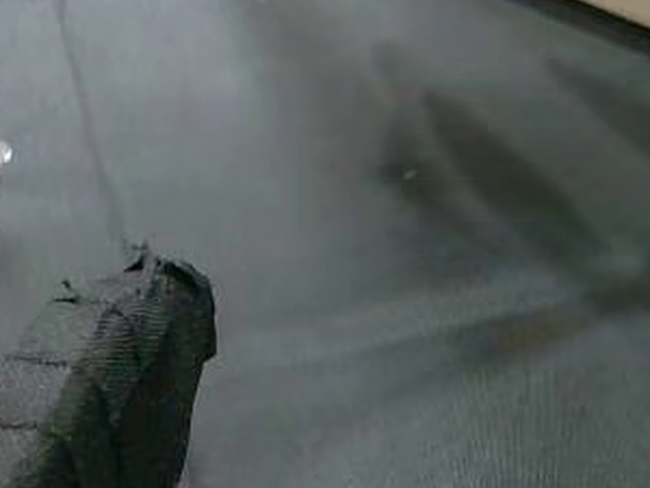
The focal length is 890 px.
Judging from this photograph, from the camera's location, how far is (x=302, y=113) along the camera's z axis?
0.248 meters

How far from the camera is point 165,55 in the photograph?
272 mm

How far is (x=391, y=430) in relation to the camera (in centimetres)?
16.9

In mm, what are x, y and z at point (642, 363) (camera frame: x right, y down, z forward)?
(66, 25, 179)

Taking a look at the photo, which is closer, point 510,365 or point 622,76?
point 510,365

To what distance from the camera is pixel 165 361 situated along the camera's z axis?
0.089 meters

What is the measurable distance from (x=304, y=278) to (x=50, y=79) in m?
0.110

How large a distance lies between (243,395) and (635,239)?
101 millimetres

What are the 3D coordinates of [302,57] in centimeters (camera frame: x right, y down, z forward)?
(-0.7, -5.7, 27.2)

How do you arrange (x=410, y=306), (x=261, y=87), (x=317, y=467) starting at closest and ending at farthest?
1. (x=317, y=467)
2. (x=410, y=306)
3. (x=261, y=87)

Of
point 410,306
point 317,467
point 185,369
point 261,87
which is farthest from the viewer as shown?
point 261,87

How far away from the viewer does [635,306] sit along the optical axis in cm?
19.1

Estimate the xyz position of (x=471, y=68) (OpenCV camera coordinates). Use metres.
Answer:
(0.045, -0.054, 0.267)

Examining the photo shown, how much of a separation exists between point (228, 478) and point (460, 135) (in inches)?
4.71

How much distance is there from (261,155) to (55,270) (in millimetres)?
60

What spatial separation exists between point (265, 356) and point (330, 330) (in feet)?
0.048

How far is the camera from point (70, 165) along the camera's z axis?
231mm

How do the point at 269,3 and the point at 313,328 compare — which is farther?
the point at 269,3

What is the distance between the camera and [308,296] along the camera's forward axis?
0.641 ft

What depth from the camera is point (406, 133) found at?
24.1 centimetres

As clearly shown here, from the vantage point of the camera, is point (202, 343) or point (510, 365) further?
point (510, 365)

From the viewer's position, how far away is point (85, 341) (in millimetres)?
80

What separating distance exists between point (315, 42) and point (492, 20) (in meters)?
0.061
